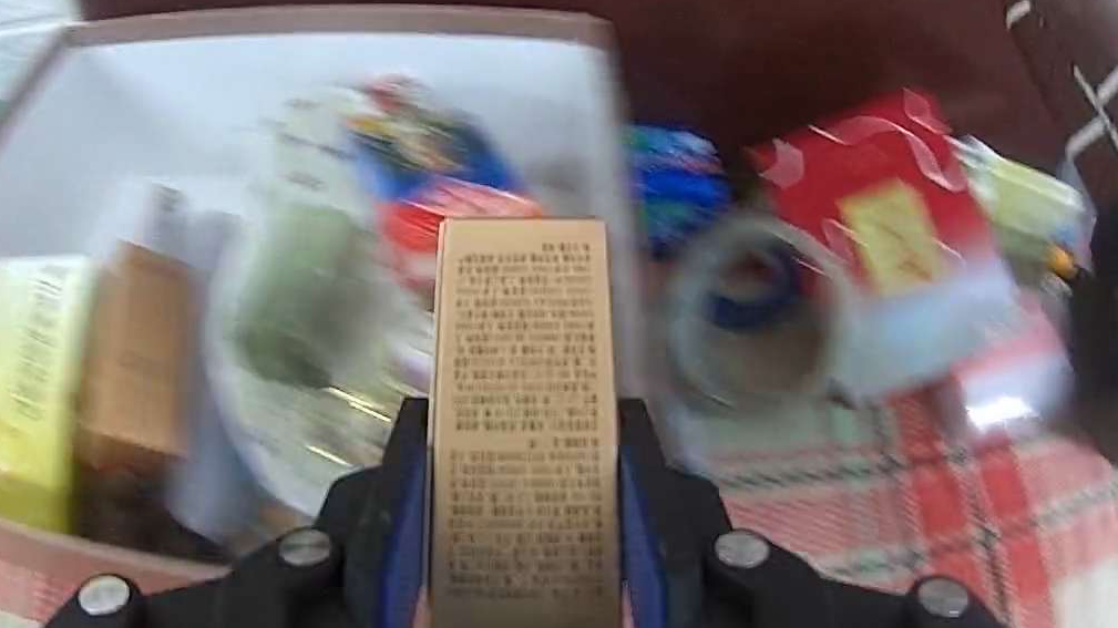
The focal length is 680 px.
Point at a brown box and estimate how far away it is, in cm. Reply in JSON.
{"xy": [137, 367], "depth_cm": 19.2}
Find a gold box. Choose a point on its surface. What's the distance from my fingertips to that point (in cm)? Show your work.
Where the fingertips would meet: pixel (525, 427), depth ≈ 13.1 cm
Gold box: pixel (525, 411), depth ≈ 10.8 cm
Ahead = object depth - fingertip depth = 10.8 - 13.1 = -2.3 cm
Right of the fingertips ≈ 0.0 cm
Down from the fingertips ≈ -0.9 cm
Straight-line distance = √(ahead² + right² + down²) = √((-2.3)² + 0.0² + (-0.9)²) = 2.5 cm
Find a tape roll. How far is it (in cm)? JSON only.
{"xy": [758, 322], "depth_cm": 32.0}
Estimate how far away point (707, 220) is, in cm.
33.4
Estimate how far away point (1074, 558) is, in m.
0.259
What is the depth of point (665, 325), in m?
0.319
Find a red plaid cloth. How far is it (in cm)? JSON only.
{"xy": [913, 522], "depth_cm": 28.2}
